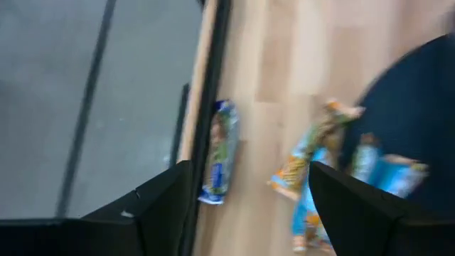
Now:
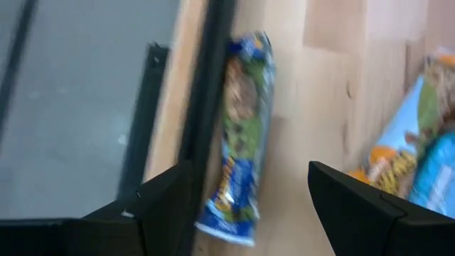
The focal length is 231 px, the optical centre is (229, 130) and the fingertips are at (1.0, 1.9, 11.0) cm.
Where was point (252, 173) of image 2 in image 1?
[221, 170]
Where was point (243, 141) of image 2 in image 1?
[218, 154]
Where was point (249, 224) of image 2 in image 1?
[221, 195]
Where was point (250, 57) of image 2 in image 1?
[222, 113]
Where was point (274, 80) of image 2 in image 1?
[239, 120]
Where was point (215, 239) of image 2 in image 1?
[208, 204]
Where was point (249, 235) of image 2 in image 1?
[222, 199]
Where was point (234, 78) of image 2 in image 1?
[215, 123]
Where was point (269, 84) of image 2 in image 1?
[235, 123]
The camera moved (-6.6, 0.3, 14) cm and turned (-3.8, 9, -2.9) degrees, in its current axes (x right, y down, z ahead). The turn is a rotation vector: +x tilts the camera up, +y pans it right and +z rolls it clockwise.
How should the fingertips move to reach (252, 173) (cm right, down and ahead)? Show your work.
Same point in image 1: (221, 170)
Lens distortion: small
Without the rotation = (221, 170) rotated by (3.8, -9, 2.9) degrees = (183, 154)
Parallax in x = 183 - 252 = -69 px
Pixels from centre = 183 - 229 = -46 px
Depth = (focal length * move right - pixels from centre * move ahead) / parallax = (231 * (-6.6) - (-46) * 14) / (-69) = (-1524.6 - (-644)) / (-69) = -880.6 / (-69) = 12.8 cm
Right of the camera = (x - centre x) * depth / focal length = (252 - 229) * 12.8 / 231 = 1.3 cm
Down from the camera = (y - centre y) * depth / focal length = (173 - 130) * 12.8 / 231 = 2.4 cm
From the fingertips = (right, down, depth) - fingertips = (1.3, 2.4, 12.8) - (1.0, 1.9, 11.0) = (0.3, 0.5, 1.8) cm
Would closing now pinch that exact spot? maybe
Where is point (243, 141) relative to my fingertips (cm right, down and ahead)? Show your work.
Same point in image 1: (218, 154)
Lens distortion: small
Without the rotation = (218, 154) rotated by (3.8, -9, 2.9) degrees = (180, 137)
Parallax in x = 180 - 243 = -63 px
Pixels from centre = 180 - 229 = -49 px
Depth = (focal length * move right - pixels from centre * move ahead) / parallax = (231 * (-6.6) - (-49) * 14) / (-63) = (-1524.6 - (-686)) / (-63) = -838.6 / (-63) = 13.3 cm
Right of the camera = (x - centre x) * depth / focal length = (243 - 229) * 13.3 / 231 = 0.8 cm
Down from the camera = (y - centre y) * depth / focal length = (141 - 130) * 13.3 / 231 = 0.6 cm
From the fingertips = (right, down, depth) - fingertips = (0.8, 0.6, 13.3) - (1.0, 1.9, 11.0) = (-0.2, -1.3, 2.3) cm
Would closing now pinch that exact spot? no
